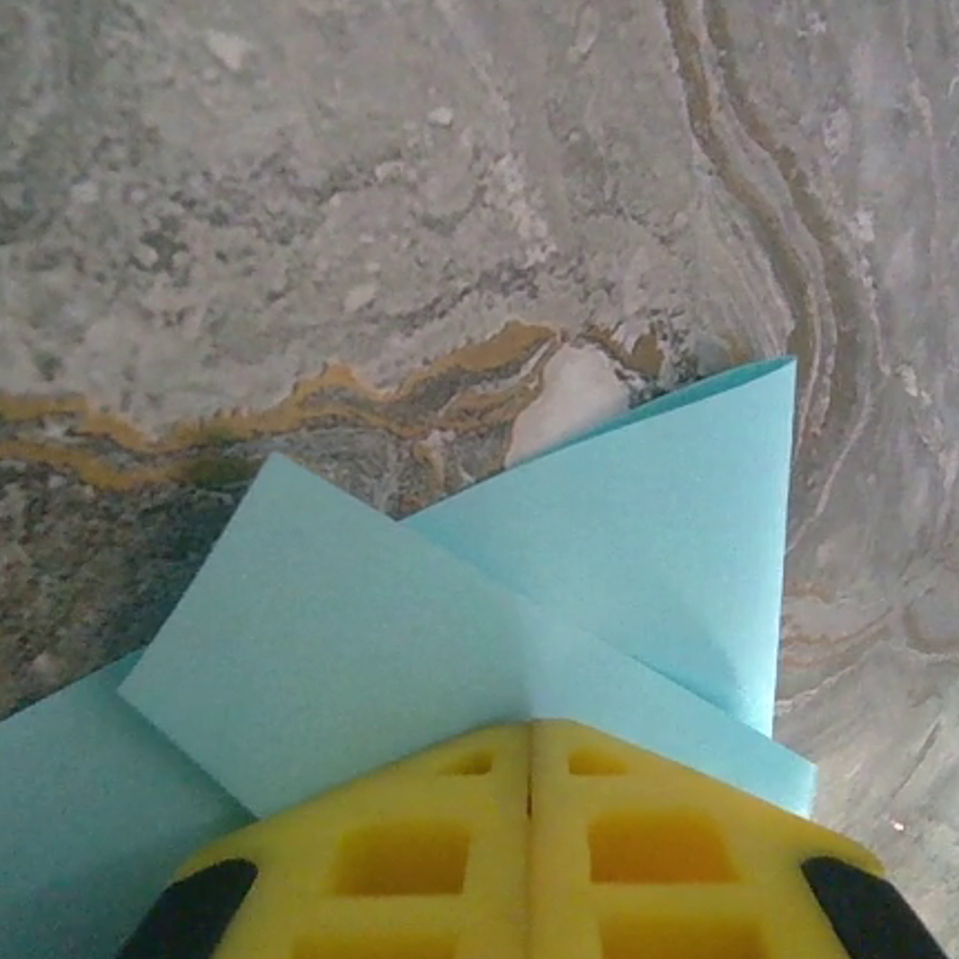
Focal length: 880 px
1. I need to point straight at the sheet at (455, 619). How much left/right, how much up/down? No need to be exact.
left 6 mm and up 24 mm
